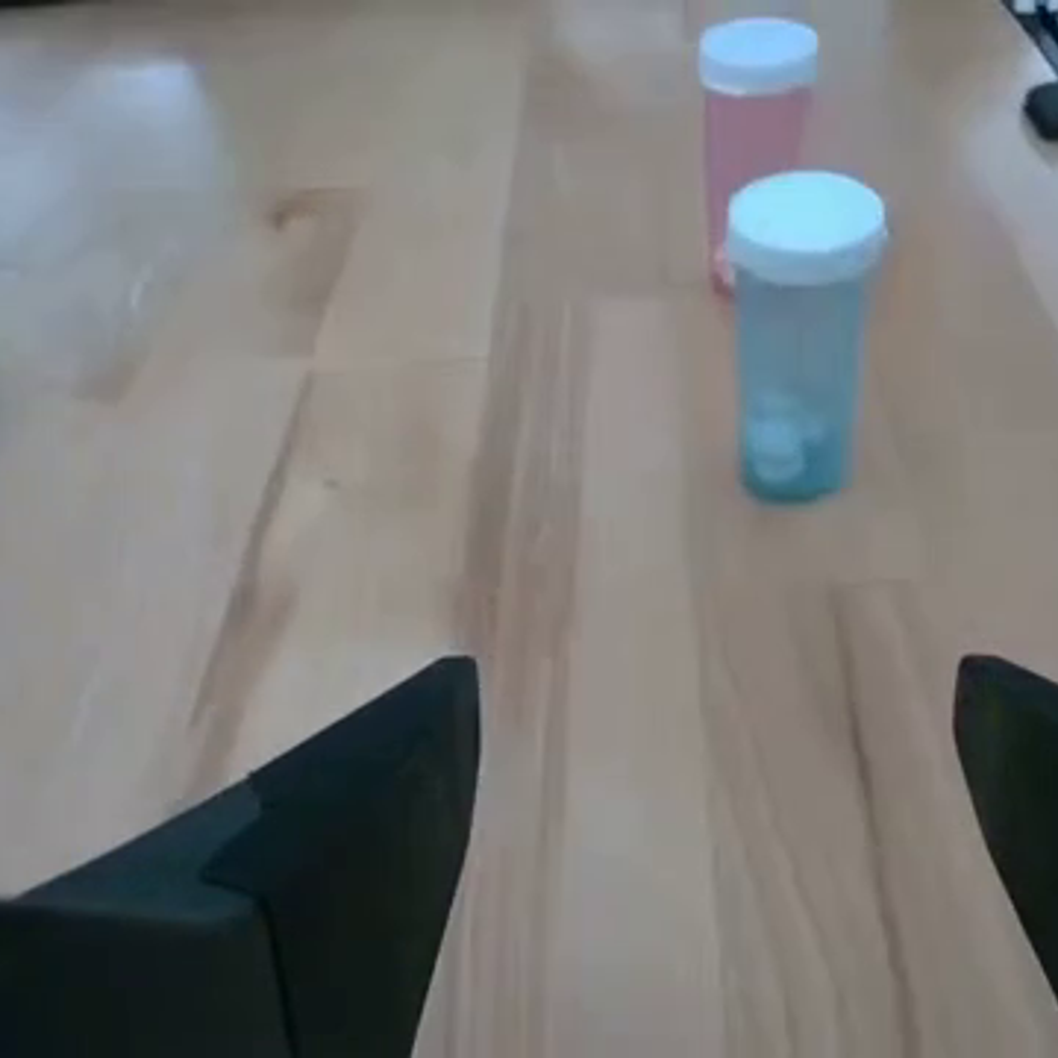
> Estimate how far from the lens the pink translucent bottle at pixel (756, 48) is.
approx. 20.8 cm
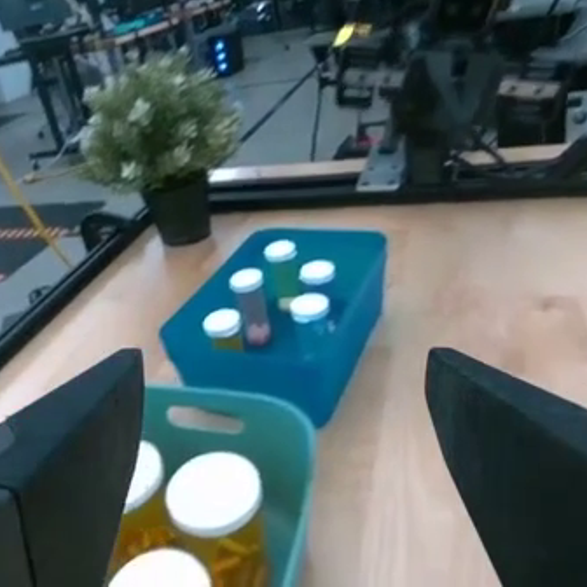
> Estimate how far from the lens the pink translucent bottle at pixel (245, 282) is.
approx. 45.3 cm
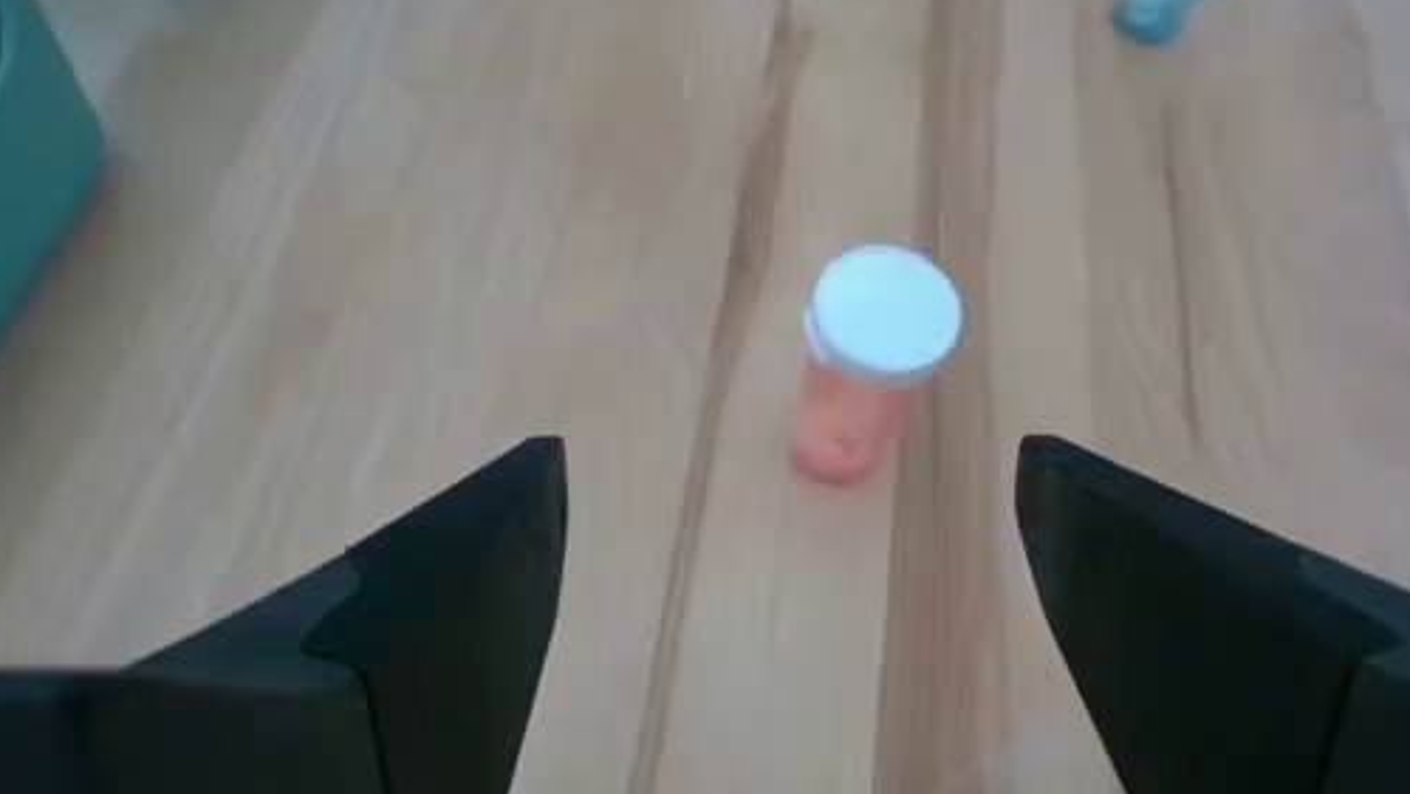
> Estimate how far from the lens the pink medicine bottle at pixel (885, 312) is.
approx. 16.2 cm
